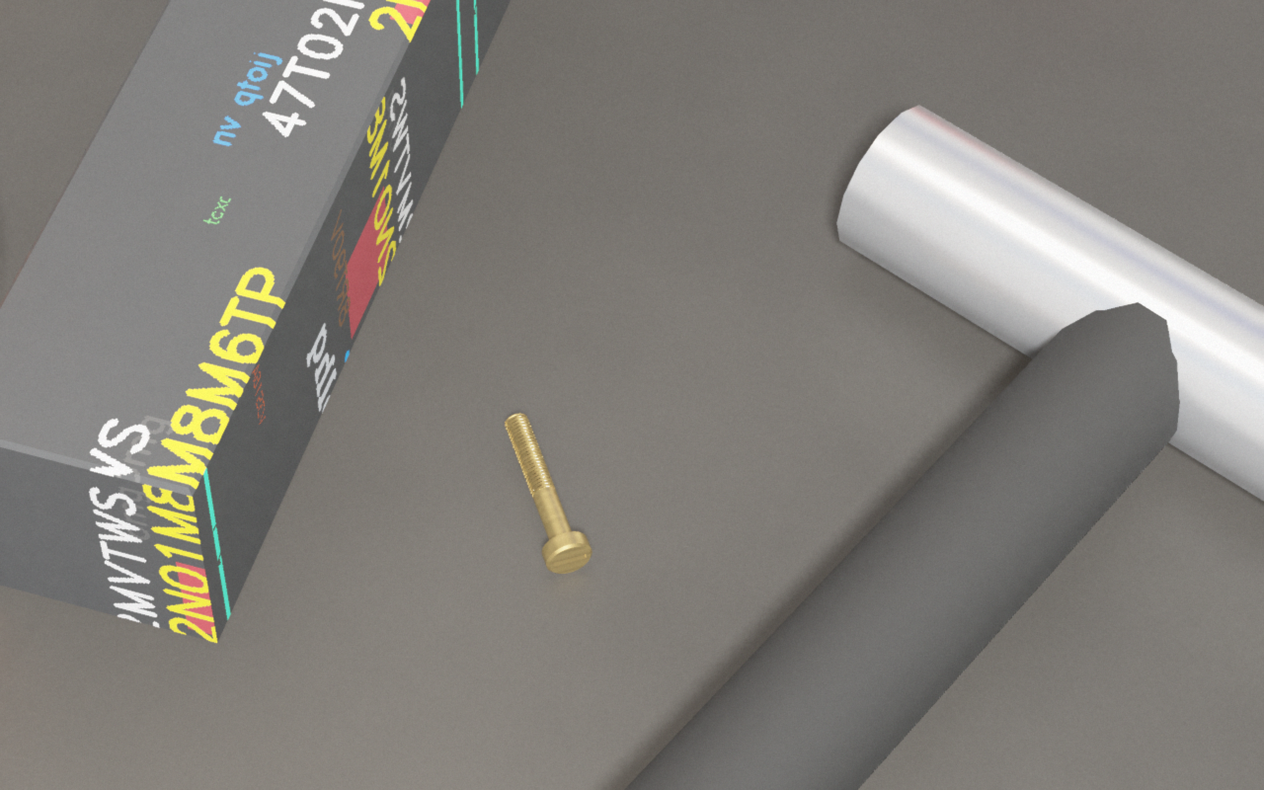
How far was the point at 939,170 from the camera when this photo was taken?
49.5 cm

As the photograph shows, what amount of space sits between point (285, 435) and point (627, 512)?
56 mm

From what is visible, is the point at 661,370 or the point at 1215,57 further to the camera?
the point at 1215,57

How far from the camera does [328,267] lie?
1.565 ft

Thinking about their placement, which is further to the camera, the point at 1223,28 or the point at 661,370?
the point at 1223,28

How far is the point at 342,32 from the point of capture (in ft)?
1.61

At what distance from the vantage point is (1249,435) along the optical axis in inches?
18.54

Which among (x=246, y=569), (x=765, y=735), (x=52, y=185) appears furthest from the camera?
(x=52, y=185)

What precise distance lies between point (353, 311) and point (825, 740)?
0.384ft

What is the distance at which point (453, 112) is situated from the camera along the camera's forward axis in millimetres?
532

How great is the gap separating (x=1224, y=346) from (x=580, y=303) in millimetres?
108

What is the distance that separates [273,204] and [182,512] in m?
0.06

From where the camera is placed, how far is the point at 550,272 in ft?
1.69

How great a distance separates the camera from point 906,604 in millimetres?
444

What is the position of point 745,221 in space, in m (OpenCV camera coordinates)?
(0.020, -0.030, 0.522)

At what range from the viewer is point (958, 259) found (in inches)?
19.37

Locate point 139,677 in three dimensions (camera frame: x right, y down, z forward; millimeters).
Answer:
(-75, 43, 464)

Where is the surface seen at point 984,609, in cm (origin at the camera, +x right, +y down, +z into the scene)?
(5.2, 3.2, 45.1)

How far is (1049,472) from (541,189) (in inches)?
4.46

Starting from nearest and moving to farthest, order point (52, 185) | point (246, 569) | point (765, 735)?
point (765, 735)
point (246, 569)
point (52, 185)

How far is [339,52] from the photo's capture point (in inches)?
19.27

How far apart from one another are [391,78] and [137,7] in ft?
0.28

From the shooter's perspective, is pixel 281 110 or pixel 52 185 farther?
pixel 52 185
